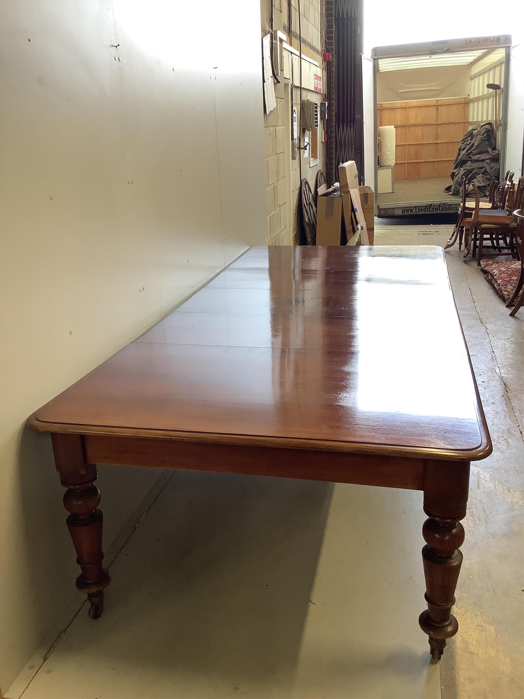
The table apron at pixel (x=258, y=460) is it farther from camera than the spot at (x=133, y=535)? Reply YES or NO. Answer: NO
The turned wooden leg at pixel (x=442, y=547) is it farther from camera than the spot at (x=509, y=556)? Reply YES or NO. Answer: NO
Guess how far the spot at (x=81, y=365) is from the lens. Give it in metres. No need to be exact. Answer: about 3.00 m
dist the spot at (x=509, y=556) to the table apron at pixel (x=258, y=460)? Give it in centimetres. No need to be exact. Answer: about 126 cm
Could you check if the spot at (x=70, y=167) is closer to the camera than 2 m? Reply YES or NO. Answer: NO
